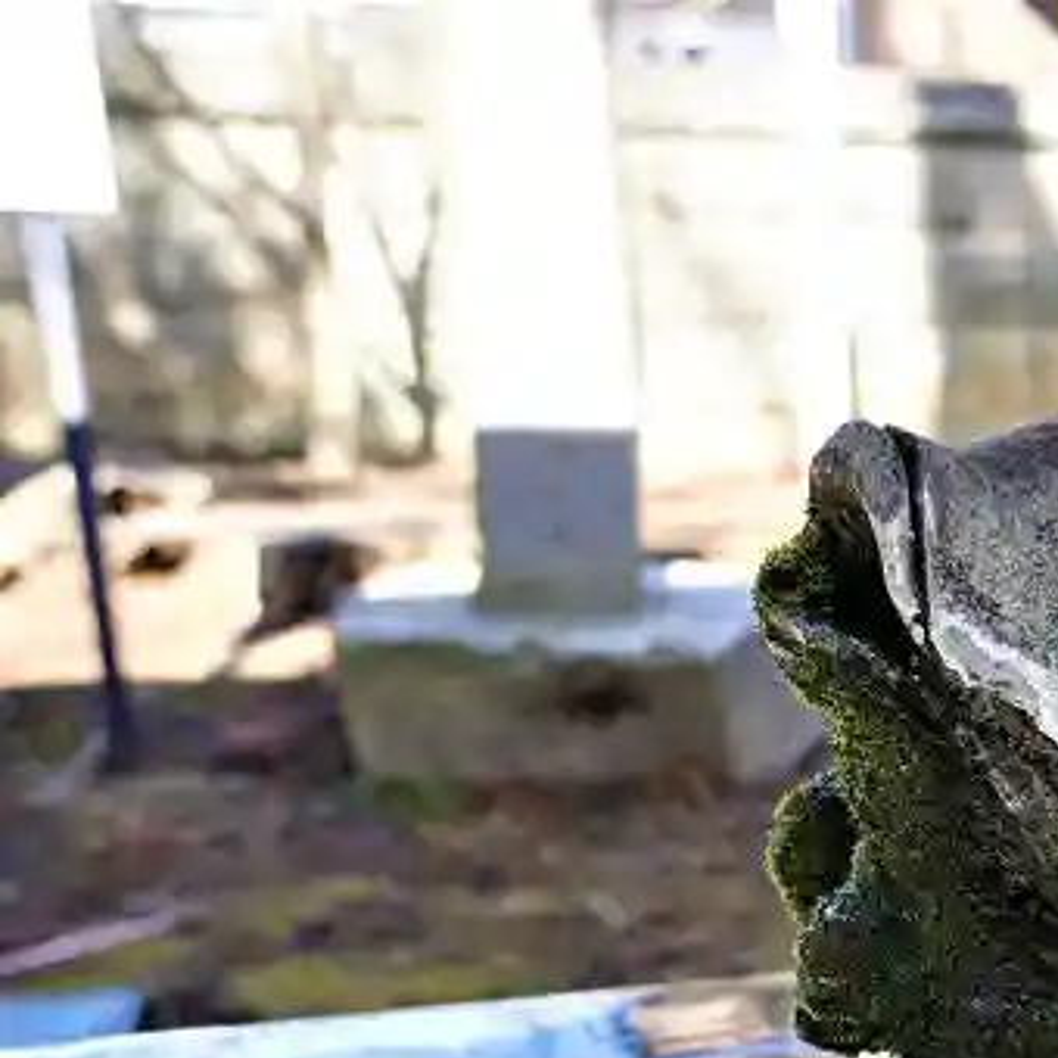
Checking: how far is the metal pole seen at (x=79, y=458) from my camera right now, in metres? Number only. 3.64
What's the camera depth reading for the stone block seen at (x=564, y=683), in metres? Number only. 3.37
